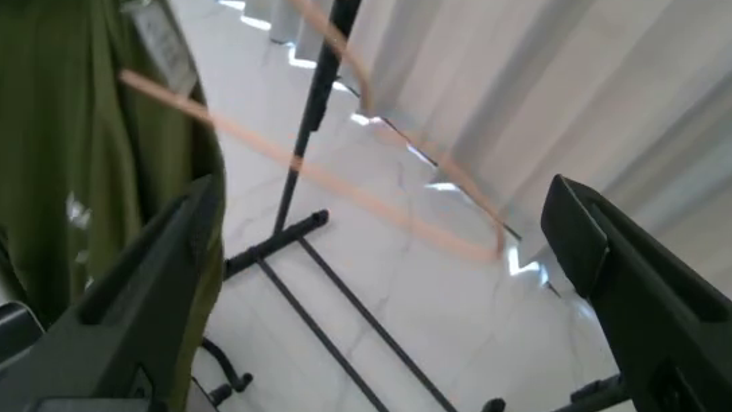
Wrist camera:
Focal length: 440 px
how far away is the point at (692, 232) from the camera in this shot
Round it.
Around 113 centimeters.
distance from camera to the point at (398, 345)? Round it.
Maybe 119 centimeters.
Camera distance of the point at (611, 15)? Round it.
Estimated at 107 centimeters.
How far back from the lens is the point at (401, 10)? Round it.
That's 144 centimeters.
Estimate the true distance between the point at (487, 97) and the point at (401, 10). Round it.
It's about 41 centimeters.
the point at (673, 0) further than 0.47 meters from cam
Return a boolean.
True
